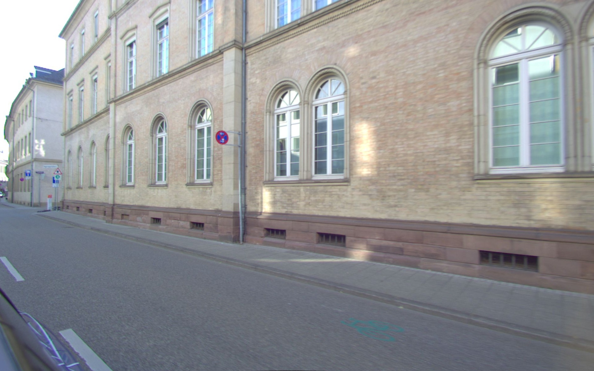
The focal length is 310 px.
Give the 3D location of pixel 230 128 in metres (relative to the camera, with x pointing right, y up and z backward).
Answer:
(-1.84, 1.62, -9.21)

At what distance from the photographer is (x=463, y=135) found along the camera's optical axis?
5.68 meters

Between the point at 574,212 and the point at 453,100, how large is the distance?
8.45 feet

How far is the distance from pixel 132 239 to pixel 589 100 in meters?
12.1

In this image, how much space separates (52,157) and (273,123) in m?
35.3

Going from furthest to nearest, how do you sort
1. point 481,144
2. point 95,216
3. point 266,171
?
point 95,216 → point 266,171 → point 481,144

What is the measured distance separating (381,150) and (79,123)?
2256 cm

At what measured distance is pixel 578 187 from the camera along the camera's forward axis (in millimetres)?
4690

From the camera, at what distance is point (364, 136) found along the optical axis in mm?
6952

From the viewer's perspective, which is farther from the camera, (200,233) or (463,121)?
(200,233)

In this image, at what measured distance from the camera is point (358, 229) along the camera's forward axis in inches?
271

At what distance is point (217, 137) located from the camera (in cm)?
861

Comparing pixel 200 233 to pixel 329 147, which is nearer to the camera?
pixel 329 147

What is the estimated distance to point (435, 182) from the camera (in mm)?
5984

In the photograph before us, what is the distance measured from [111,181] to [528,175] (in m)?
16.3

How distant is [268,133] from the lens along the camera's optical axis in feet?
29.3

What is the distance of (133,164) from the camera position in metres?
14.5

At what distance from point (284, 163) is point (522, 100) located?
588 centimetres

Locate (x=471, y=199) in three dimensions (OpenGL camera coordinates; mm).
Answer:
(3253, -262, -5602)

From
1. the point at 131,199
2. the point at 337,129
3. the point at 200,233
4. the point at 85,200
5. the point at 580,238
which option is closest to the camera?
the point at 580,238

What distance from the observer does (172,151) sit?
460 inches

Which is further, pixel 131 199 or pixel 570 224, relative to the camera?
pixel 131 199

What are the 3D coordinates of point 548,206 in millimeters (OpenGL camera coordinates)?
(4065, -348, -4897)
